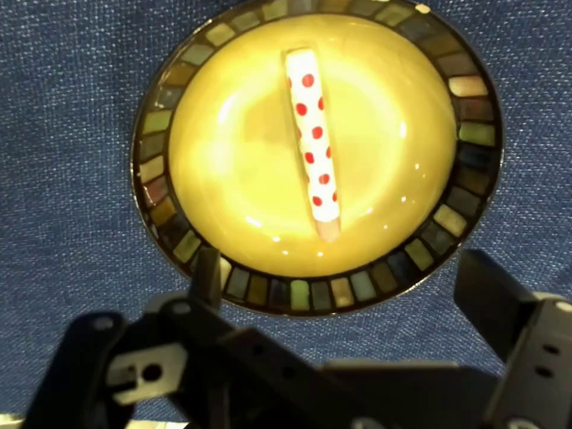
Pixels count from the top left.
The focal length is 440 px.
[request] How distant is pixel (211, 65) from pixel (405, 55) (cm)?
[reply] 10.4 cm
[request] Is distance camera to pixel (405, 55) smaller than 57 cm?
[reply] yes
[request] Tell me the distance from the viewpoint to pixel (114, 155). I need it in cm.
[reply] 27.5 cm
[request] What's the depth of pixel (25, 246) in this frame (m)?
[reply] 0.304 m
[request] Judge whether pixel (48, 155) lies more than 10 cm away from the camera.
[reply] yes
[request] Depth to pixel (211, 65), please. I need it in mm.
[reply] 221 mm
